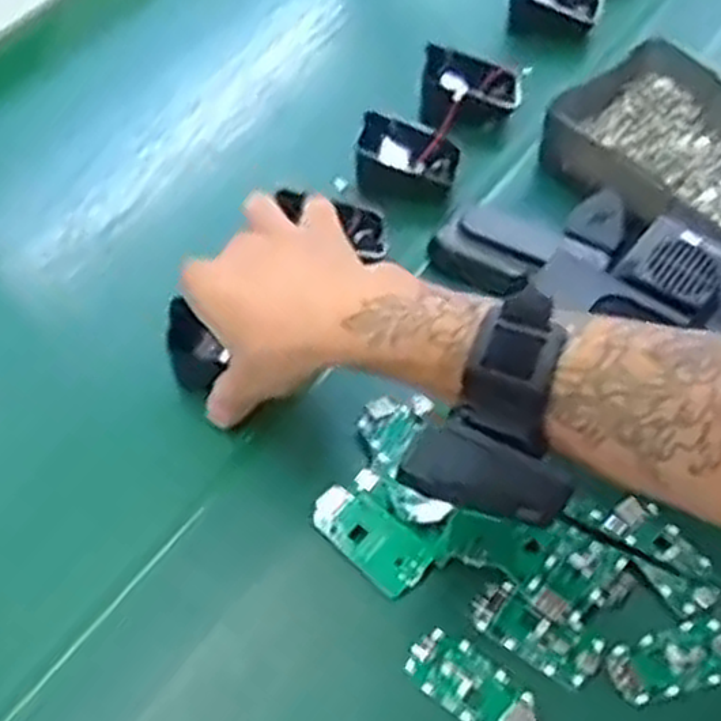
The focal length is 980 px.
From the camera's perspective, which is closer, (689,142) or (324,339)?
(324,339)

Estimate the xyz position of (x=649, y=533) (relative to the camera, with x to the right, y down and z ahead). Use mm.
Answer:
(145, 88, 483)

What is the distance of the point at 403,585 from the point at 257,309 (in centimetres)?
14.9

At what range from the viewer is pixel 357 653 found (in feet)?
1.461

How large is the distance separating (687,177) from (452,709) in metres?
0.389

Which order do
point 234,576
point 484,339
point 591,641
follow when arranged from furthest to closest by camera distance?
point 234,576, point 591,641, point 484,339

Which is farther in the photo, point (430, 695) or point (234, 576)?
point (234, 576)

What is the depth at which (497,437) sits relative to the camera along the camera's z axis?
1.338 ft

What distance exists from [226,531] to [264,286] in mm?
150

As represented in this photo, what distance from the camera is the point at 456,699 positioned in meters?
0.437

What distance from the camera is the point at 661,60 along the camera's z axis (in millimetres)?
681

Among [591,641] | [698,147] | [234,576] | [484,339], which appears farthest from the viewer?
[698,147]

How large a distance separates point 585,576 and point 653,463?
10.7 cm

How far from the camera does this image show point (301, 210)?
527 millimetres

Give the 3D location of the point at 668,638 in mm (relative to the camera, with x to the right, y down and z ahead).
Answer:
(149, 134, 458)

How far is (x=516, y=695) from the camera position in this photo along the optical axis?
17.32 inches

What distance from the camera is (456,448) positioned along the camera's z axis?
41.0 centimetres

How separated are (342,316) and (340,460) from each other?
128 mm

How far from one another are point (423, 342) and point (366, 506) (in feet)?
0.387

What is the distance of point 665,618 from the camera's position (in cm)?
46.5

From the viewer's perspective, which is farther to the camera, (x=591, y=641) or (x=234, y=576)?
(x=234, y=576)

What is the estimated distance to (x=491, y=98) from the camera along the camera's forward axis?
2.325ft

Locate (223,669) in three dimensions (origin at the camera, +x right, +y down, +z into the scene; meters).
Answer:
(-0.062, 0.142, 0.436)
